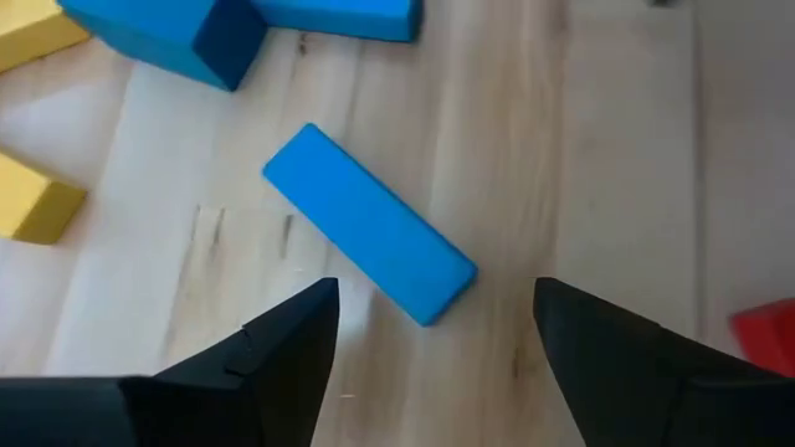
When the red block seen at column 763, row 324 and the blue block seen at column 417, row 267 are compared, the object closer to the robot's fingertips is the blue block.
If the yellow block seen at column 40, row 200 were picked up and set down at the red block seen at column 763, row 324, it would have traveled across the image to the right.
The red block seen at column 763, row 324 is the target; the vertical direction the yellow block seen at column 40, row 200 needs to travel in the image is down.
